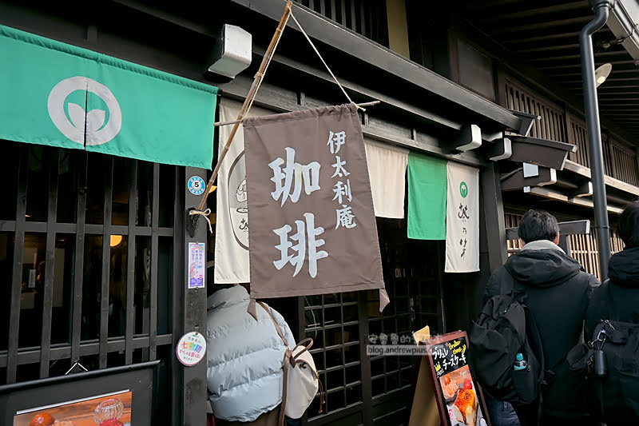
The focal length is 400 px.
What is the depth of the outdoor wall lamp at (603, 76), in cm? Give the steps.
Endpoints: (610, 63), (595, 86)
Physical size ≈ 41.9 cm
Size in the image = √((610 − 595)² + (86 − 63)²) = 27 px
Depth = focal length × physical size ÷ size in the image = 400 × 41.9 ÷ 27 = 620.7 cm
